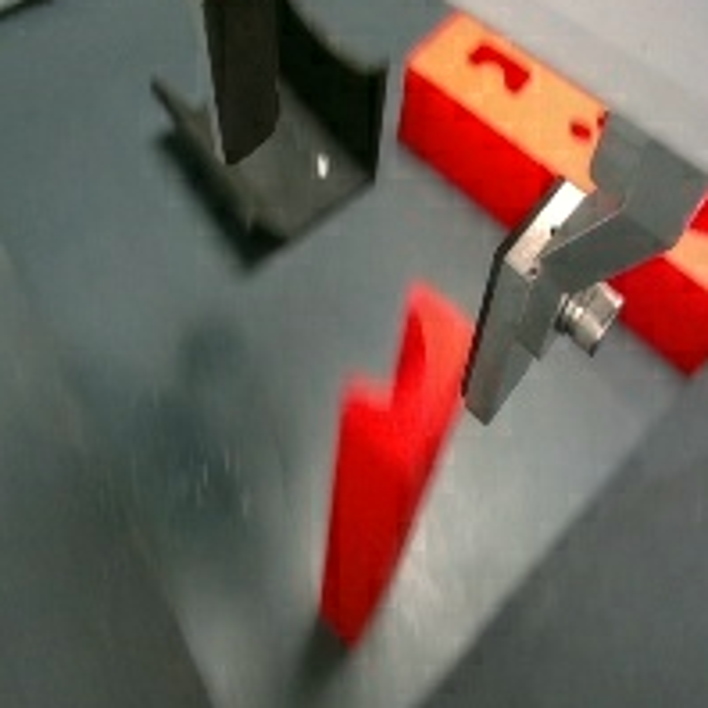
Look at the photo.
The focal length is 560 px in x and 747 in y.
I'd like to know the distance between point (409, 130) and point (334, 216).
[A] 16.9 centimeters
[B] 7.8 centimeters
[B]
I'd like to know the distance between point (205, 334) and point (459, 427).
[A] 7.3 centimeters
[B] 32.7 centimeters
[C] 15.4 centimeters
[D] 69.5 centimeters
[C]
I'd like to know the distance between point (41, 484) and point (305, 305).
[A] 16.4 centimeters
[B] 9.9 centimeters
[A]
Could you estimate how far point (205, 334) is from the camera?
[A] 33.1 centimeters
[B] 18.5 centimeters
[A]
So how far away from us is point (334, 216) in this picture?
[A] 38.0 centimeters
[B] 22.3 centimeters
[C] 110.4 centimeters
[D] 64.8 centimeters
[A]
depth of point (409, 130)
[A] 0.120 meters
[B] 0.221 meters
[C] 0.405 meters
[C]
